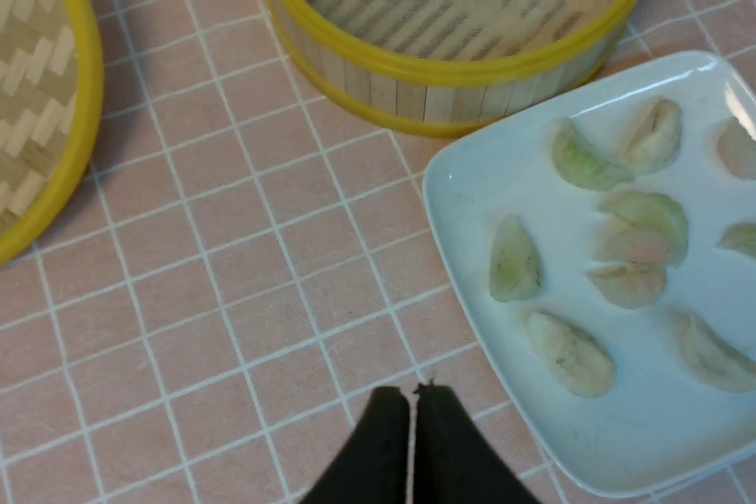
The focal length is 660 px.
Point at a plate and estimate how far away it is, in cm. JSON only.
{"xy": [657, 431], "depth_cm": 37.7}
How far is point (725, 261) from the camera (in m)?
0.407
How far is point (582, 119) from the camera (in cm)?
43.3
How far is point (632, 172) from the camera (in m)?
0.420
